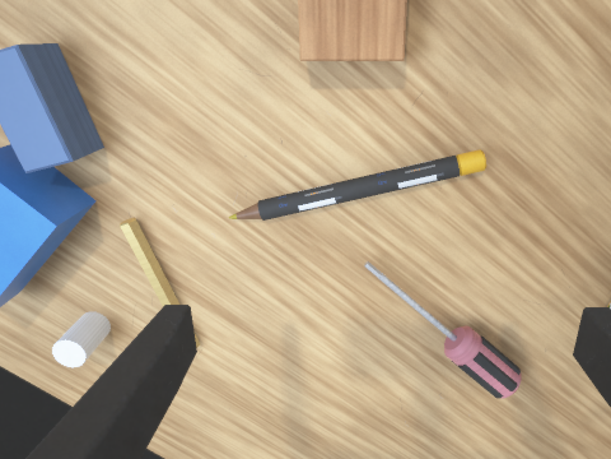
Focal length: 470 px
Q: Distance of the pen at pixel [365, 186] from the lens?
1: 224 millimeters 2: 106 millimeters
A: 1: 224 millimeters
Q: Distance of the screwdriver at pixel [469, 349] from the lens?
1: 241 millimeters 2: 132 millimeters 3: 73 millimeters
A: 1: 241 millimeters
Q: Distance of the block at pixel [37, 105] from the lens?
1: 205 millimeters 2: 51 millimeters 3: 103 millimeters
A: 1: 205 millimeters
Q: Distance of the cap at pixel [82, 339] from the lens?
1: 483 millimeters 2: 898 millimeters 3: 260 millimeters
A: 3: 260 millimeters
